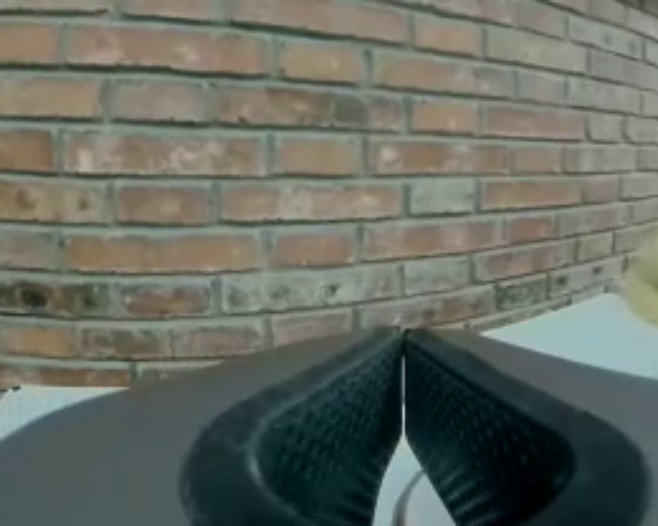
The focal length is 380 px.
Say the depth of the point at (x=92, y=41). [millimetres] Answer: 346
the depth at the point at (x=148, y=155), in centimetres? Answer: 40.7
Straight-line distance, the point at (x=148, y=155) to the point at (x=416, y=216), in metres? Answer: 0.345
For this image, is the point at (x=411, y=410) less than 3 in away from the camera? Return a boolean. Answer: False
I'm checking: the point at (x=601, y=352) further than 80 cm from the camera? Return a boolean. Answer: False
